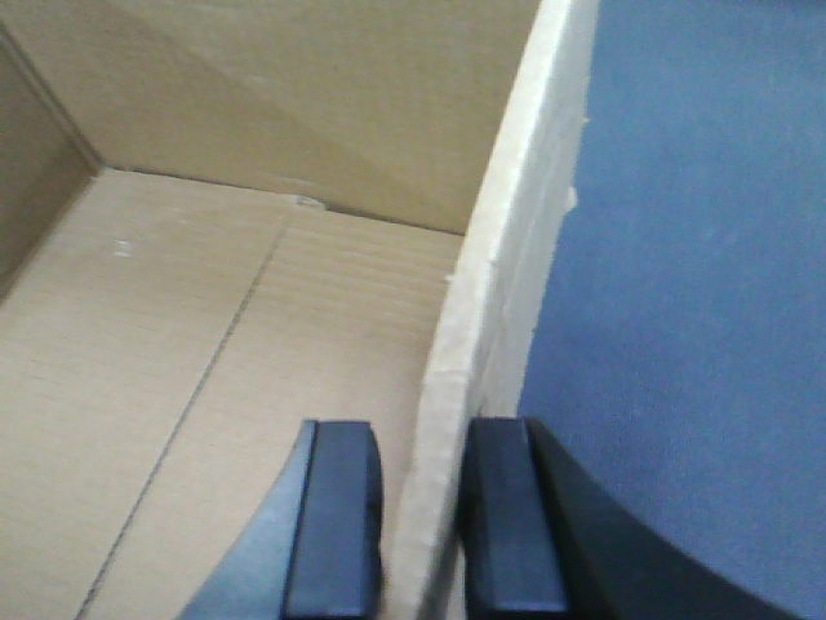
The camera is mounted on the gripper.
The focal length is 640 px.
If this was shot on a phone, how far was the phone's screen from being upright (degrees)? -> 56 deg
